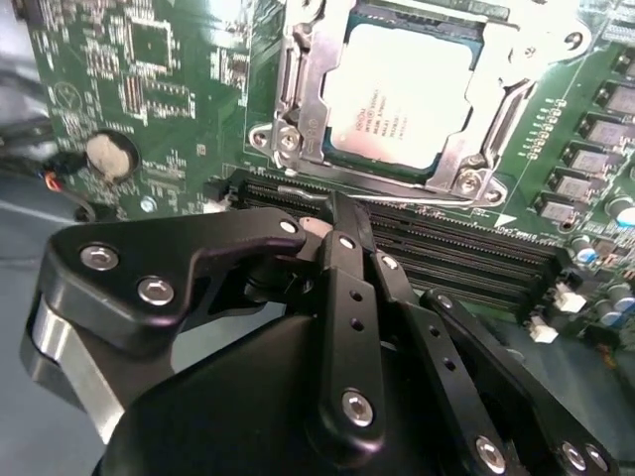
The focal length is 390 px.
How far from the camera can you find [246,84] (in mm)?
147

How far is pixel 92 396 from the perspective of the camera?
2.61 inches

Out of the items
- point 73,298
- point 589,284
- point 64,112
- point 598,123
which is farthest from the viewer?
point 64,112

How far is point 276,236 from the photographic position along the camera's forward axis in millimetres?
107

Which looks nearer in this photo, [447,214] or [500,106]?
[500,106]

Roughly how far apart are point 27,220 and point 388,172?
0.178 metres

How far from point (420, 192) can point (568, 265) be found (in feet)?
0.212

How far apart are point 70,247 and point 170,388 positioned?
0.106ft

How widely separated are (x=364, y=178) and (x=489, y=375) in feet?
0.276

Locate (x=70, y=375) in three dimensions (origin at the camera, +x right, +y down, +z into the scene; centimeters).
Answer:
(-4.4, 2.5, 7.0)

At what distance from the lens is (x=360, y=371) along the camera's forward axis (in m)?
0.072

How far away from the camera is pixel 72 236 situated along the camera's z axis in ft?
0.240

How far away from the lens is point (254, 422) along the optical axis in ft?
0.203

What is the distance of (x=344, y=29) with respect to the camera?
124mm

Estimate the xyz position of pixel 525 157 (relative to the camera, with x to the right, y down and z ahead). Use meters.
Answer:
(0.077, -0.029, 0.143)

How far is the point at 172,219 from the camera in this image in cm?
9.2

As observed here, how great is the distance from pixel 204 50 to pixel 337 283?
0.339 feet

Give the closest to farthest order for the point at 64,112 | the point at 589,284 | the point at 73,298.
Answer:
the point at 73,298 < the point at 589,284 < the point at 64,112

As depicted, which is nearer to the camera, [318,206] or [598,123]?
[598,123]

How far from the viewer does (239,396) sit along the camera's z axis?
0.214 feet

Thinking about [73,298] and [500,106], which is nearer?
[73,298]

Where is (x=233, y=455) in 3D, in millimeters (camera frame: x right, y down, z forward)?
(-12, 32, 56)

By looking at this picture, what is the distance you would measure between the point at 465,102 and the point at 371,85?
0.032 meters
